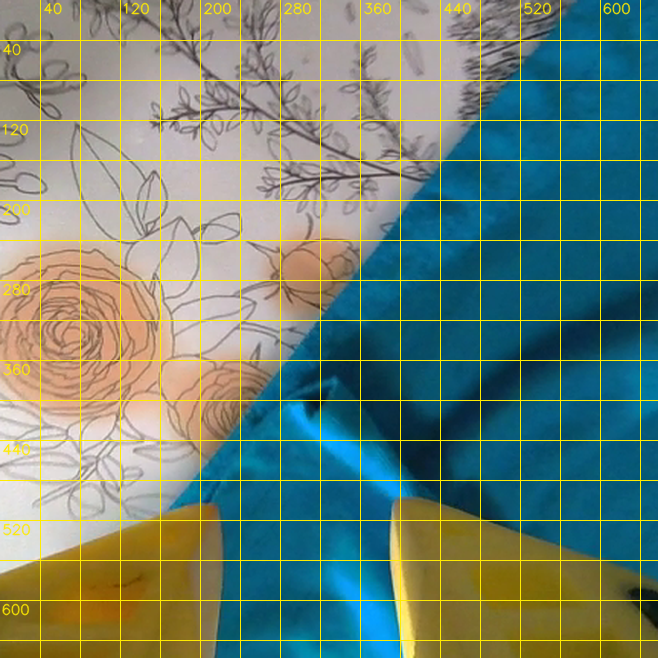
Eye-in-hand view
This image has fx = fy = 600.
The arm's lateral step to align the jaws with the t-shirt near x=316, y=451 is 0.003 meters right.
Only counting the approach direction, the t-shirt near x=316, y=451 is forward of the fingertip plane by 0.044 meters.
